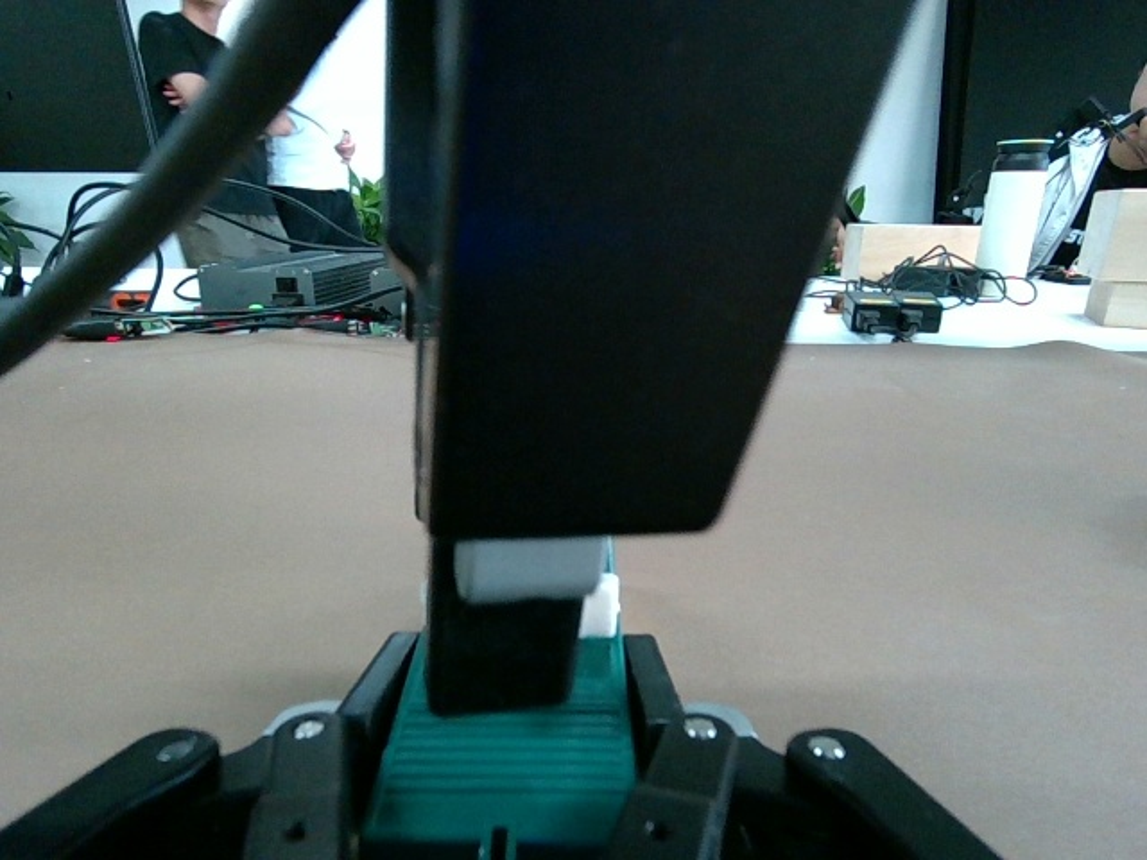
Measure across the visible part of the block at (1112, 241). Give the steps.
Actual size ≈ 10.2 cm
Edges: (1112, 190), (1112, 282)
Size in pixels = 282 − 190 = 92 px
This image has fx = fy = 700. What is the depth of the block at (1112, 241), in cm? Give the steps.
Depth = focal length × actual size / size in pixels = 700 × 10.2 / 92 = 77.6 cm
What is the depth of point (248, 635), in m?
0.200
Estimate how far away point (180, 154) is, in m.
0.075
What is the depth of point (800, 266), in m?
0.075
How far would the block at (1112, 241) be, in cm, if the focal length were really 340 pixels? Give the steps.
Depth = focal length × actual size / size in pixels = 340 × 10.2 / 92 = 37.7 cm
